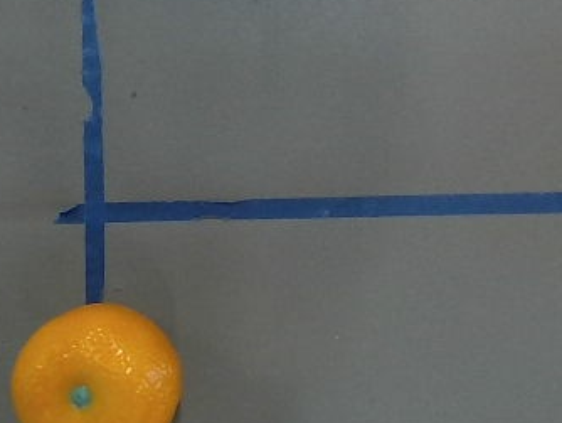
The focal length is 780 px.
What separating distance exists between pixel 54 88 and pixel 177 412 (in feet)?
0.56

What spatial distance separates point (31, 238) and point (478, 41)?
23.5 centimetres

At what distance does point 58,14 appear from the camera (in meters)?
0.38

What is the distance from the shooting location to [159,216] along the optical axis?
37.5cm

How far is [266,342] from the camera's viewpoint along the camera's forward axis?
0.38 metres

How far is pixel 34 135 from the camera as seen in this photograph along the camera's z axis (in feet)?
1.23

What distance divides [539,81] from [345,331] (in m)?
0.15

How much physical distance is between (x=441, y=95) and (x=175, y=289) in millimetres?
157

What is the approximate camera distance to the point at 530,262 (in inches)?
14.95

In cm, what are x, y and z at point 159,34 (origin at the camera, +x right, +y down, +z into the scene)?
(-6.0, -8.6, 37.8)

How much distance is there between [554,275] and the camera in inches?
14.95

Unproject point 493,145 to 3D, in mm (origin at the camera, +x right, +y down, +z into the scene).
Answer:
(99, -31, 381)

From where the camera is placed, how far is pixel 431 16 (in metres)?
0.38

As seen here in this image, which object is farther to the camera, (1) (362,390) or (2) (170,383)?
(1) (362,390)

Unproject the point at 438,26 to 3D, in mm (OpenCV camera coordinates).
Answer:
(74, -88, 382)

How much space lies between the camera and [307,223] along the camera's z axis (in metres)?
0.38

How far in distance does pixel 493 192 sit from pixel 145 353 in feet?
0.59

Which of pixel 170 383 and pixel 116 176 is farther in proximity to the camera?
pixel 116 176

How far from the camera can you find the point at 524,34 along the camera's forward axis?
383 mm

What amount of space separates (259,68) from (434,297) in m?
0.14
